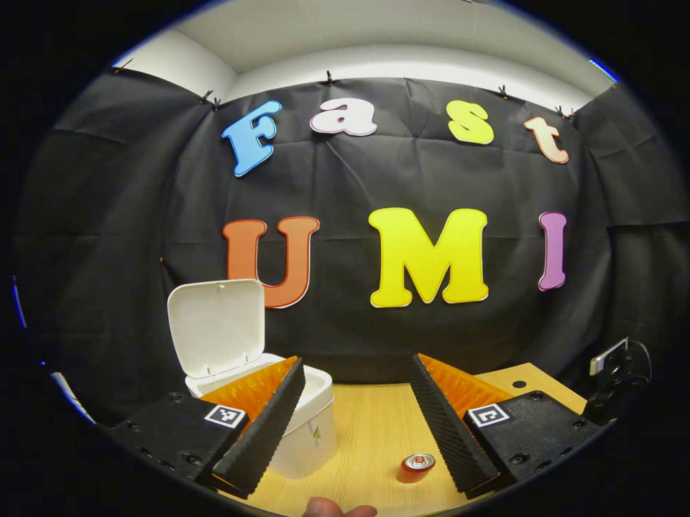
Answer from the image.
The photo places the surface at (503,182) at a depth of 56.7 centimetres.
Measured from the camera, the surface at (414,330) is 58.9 centimetres away.
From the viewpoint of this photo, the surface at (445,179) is 61.4 centimetres away.
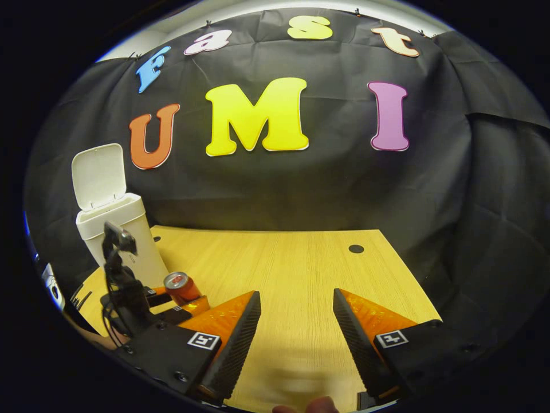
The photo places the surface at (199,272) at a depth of 49.9 centimetres.
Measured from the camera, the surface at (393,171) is 55.1 centimetres away.
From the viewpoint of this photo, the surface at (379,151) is 52.7 centimetres away.
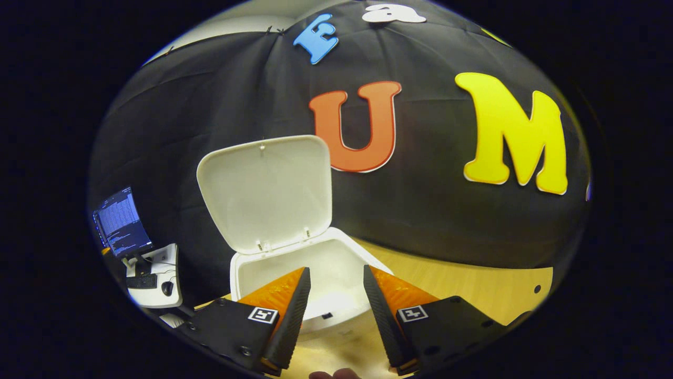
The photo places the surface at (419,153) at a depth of 35.6 centimetres.
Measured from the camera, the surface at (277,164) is 22.5 centimetres away.
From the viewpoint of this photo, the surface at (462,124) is 27.1 centimetres away.
